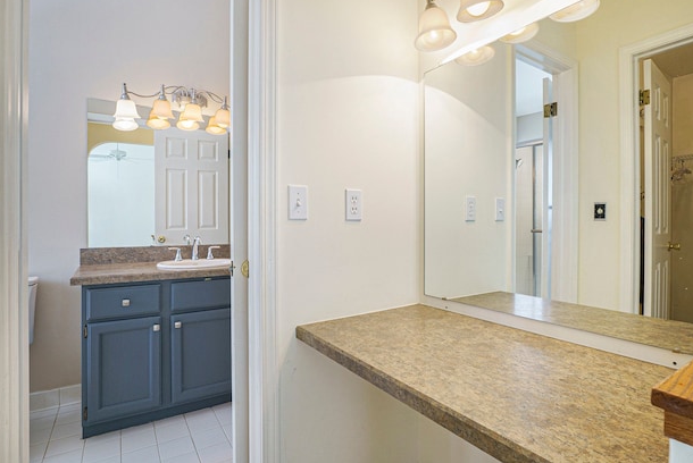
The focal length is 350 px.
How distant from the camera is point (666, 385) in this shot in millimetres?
366

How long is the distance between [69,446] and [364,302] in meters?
1.84

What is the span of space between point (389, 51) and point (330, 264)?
87 cm

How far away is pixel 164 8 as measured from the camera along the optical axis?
8.38 feet

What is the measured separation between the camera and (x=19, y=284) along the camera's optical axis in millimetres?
927

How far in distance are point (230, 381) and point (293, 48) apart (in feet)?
6.60

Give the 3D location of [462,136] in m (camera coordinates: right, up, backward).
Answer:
(0.46, 0.38, -1.40)

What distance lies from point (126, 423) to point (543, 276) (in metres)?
2.30

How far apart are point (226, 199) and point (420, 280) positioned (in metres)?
1.89

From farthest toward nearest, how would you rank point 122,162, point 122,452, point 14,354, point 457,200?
point 122,162
point 122,452
point 457,200
point 14,354

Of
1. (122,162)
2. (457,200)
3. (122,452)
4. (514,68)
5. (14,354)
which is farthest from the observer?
(122,162)

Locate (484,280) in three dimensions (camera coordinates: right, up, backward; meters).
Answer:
(0.52, -0.18, -1.32)

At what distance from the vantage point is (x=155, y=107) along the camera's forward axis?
237cm

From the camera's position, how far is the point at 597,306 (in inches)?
38.4

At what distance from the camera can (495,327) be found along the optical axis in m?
1.15

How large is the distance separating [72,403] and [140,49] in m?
2.39

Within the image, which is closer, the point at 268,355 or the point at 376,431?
the point at 268,355

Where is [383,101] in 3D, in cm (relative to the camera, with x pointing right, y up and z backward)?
(14, 51, -137)

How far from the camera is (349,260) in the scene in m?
1.30

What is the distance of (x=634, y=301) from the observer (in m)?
0.91

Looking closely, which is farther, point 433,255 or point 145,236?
point 145,236

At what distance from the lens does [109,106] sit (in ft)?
7.78

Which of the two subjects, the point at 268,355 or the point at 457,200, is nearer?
the point at 268,355
